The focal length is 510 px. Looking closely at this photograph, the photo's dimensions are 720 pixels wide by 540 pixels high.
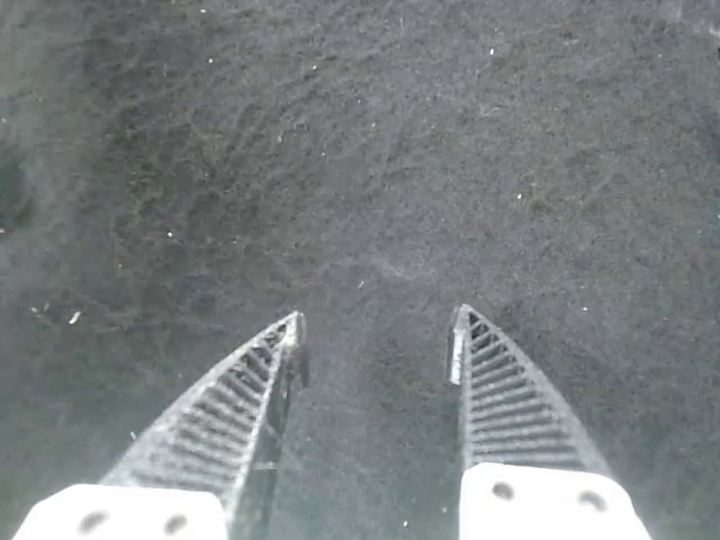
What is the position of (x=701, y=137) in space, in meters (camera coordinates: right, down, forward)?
(0.102, -0.036, 0.150)

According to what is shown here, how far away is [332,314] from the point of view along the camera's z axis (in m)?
0.148

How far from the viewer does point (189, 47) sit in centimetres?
16.3

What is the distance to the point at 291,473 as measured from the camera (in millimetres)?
142

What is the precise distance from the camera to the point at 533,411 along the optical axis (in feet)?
0.313

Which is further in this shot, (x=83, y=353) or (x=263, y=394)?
(x=83, y=353)

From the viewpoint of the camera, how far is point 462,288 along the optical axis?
0.147 m

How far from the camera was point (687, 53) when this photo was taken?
15.4 cm

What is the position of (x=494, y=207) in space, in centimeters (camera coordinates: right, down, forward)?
(4.1, -1.6, 15.0)

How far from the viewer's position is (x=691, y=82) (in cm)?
15.3

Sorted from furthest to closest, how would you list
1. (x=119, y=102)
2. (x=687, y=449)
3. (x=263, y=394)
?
1. (x=119, y=102)
2. (x=687, y=449)
3. (x=263, y=394)

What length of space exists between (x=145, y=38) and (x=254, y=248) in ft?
0.255

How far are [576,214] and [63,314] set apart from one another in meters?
0.154

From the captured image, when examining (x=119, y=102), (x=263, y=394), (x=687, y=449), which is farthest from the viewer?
(x=119, y=102)

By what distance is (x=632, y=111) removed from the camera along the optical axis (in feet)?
0.500

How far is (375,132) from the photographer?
0.156 metres

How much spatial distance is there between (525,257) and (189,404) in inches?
3.93

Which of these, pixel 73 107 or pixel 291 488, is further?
pixel 73 107

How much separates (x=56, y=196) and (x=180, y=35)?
6.4cm

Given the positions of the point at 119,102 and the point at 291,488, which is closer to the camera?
the point at 291,488

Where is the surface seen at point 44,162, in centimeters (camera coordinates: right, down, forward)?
(-9.7, -3.1, 16.0)

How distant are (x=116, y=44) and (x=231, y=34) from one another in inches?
1.47

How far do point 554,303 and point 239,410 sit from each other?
0.094 metres
